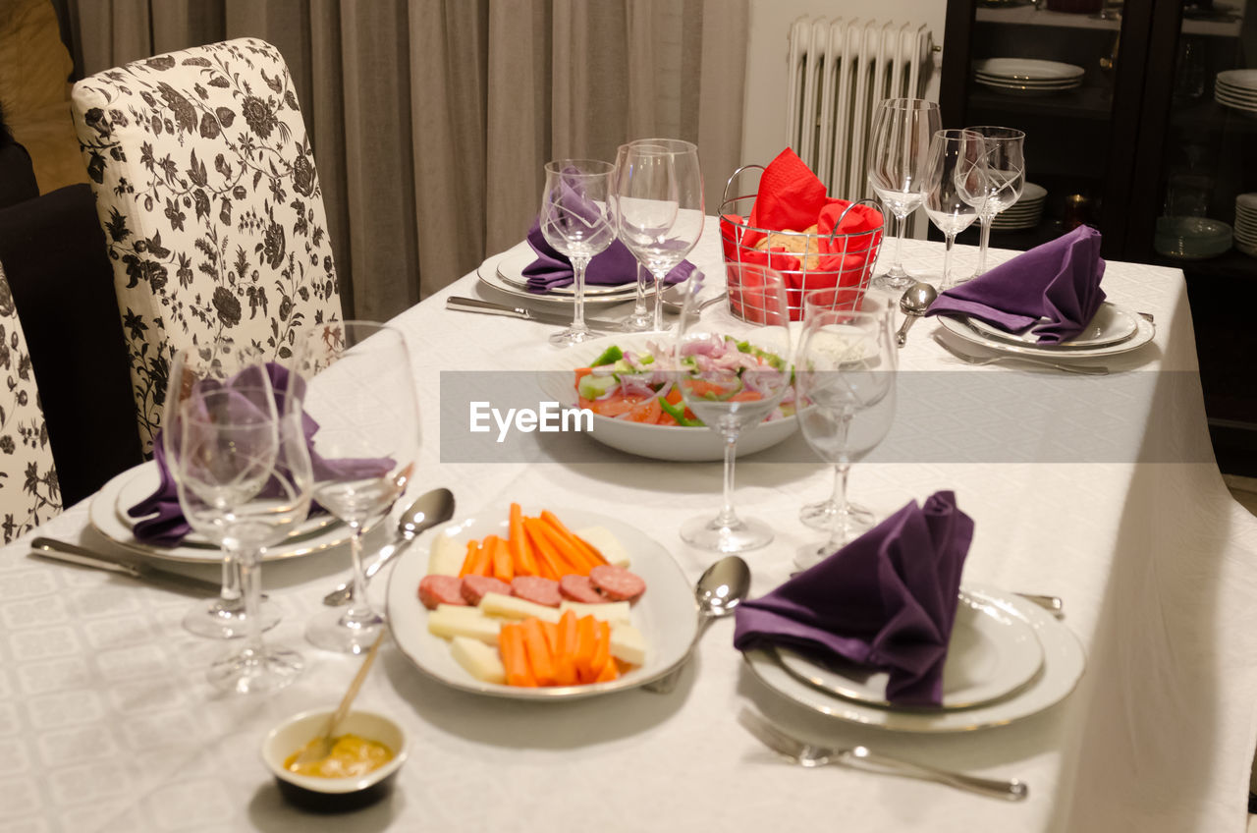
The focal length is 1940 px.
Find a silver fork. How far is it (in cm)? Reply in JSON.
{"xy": [874, 760], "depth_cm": 148.0}
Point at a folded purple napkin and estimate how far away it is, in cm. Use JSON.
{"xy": [165, 496], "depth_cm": 175.4}
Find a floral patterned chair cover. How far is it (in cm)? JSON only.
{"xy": [204, 204], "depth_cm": 262.0}
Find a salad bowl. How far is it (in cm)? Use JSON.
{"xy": [652, 433], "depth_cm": 193.2}
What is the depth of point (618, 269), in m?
2.50
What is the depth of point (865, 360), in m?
1.69
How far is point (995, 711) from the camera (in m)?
1.51
